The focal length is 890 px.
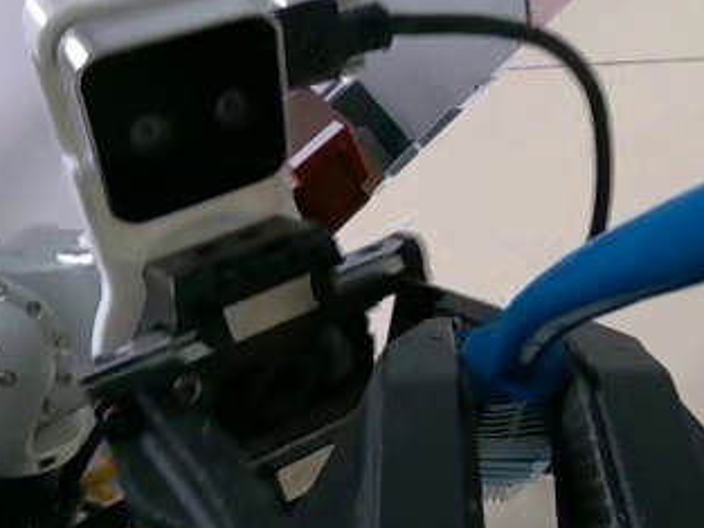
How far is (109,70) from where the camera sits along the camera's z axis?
0.155 m

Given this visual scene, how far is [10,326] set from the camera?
247 millimetres

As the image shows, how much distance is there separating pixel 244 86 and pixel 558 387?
109 mm

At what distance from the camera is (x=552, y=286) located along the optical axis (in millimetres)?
68

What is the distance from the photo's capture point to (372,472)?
2.65 inches

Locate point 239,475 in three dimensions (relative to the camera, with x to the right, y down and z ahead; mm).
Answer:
(-17, 33, 137)

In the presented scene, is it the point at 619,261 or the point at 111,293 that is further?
the point at 111,293

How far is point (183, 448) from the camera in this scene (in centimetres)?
15.0

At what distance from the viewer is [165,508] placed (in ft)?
0.496

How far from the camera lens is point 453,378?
0.077 meters

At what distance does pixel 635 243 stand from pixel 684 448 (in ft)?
0.063

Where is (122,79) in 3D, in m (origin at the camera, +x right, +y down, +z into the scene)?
(-0.040, -0.032, 0.157)

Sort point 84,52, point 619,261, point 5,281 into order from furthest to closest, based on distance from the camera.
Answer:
1. point 5,281
2. point 84,52
3. point 619,261

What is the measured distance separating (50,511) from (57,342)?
0.219 ft

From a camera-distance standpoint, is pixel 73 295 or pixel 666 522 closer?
pixel 666 522

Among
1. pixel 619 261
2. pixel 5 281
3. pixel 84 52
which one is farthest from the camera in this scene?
pixel 5 281

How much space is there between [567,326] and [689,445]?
1.3 centimetres

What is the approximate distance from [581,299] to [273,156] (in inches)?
4.96

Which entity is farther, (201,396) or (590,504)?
(201,396)

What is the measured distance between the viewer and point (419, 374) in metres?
0.077

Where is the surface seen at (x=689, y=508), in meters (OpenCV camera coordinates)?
(0.025, 0.018, 0.063)

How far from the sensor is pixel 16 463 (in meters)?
0.266

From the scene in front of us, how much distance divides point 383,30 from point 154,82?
59 millimetres
